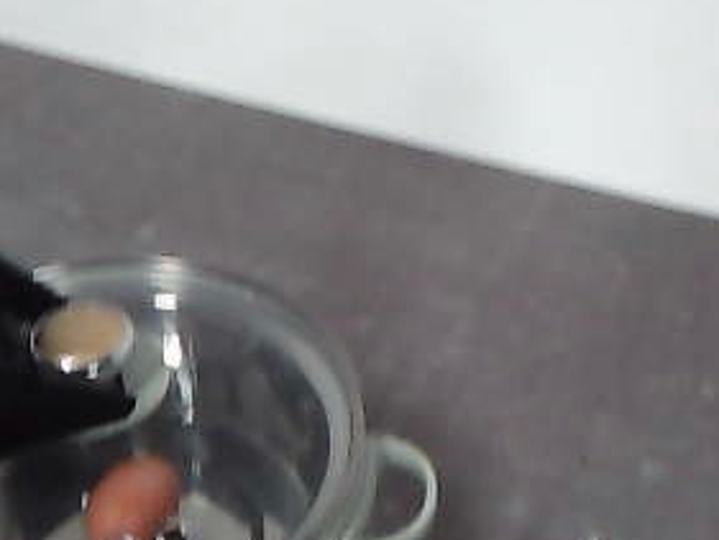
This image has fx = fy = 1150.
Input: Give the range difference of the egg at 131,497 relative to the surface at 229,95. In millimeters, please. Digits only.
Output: -467
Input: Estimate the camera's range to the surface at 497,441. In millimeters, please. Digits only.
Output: 704
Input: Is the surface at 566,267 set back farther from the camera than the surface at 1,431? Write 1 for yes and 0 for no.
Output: 1
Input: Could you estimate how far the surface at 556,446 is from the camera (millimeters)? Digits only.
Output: 699
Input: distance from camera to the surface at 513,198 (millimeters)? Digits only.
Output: 901
